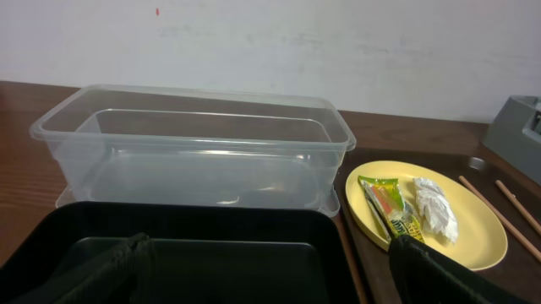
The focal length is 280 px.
What is the Euclidean distance from the gripper fingertips to the pale-yellow plate seen at 478,252?
a) 14.2 centimetres b) 9.4 centimetres c) 32.1 centimetres d) 21.3 centimetres
c
how far left right up down to get on the dark brown tray seen at 516,274
a) right: 25.8 centimetres, up: 17.1 centimetres b) right: 25.8 centimetres, down: 17.1 centimetres c) left: 25.8 centimetres, down: 17.1 centimetres d) left: 25.8 centimetres, up: 17.1 centimetres
b
